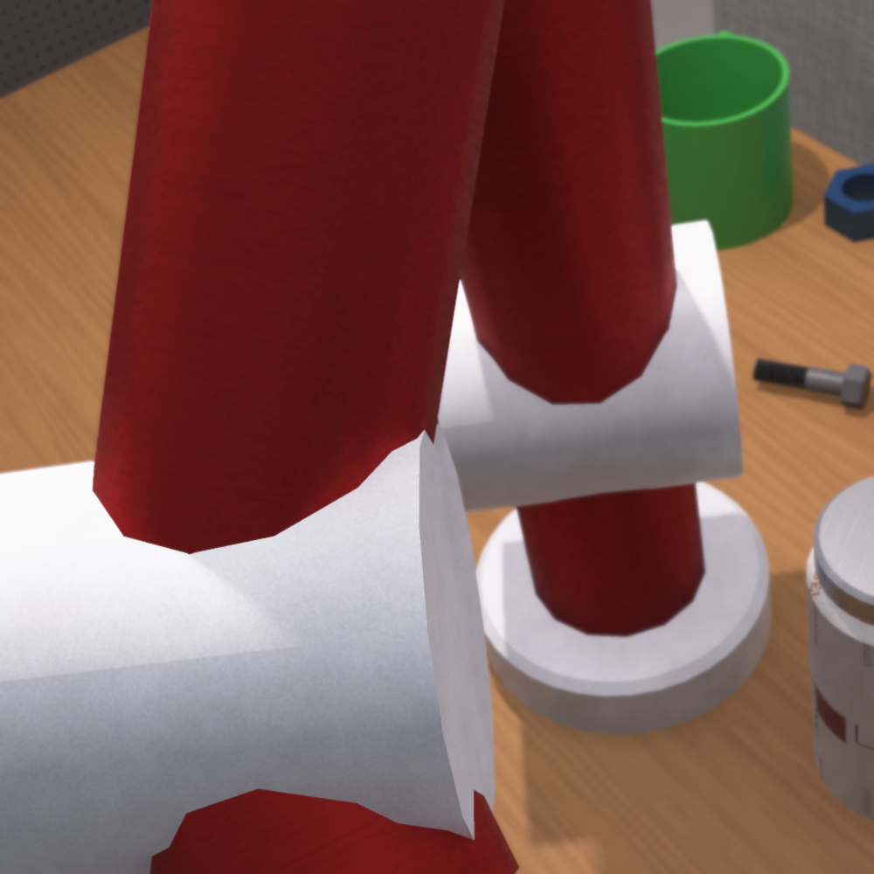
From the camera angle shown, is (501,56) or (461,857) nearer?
(461,857)

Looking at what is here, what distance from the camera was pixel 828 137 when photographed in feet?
4.76

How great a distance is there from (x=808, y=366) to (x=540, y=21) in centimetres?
40.6

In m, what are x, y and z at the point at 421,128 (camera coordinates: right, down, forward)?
(-0.003, -0.061, 0.320)

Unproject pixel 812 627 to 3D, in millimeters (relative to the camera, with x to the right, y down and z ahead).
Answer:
(133, 68, 572)

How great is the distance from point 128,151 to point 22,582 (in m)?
0.77

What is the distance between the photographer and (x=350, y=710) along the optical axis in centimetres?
31.5

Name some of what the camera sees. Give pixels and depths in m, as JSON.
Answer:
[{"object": "mug", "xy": [732, 152], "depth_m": 0.832}]

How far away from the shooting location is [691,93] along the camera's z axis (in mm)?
900

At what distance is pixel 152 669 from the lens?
12.56 inches

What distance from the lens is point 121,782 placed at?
0.32 metres

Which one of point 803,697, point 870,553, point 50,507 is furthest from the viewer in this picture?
point 803,697

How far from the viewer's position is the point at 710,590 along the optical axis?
0.67m

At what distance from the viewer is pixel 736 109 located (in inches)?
35.54

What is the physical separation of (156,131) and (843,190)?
613 mm

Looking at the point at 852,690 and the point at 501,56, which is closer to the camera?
the point at 501,56

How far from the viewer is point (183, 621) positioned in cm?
32.1

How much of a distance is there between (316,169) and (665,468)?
0.29m
